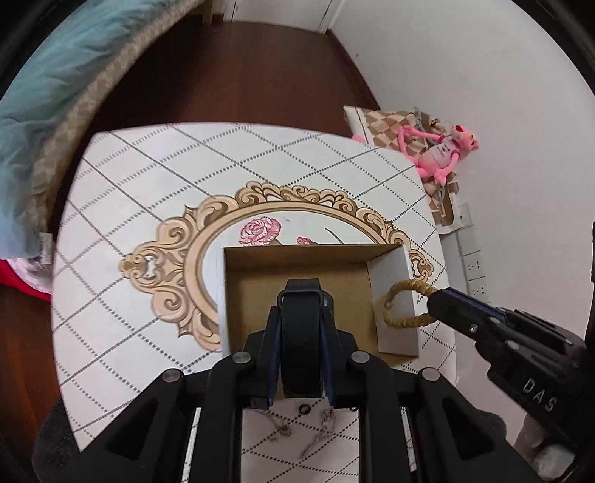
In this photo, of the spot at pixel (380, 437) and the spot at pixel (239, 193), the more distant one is the spot at pixel (239, 193).
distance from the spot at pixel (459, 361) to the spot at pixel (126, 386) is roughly 962 millimeters
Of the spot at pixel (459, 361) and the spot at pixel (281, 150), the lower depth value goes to the spot at pixel (281, 150).
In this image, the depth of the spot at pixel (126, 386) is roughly 156 millimeters.
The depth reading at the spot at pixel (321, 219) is 285 millimeters.
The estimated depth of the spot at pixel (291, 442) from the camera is 185 millimeters.
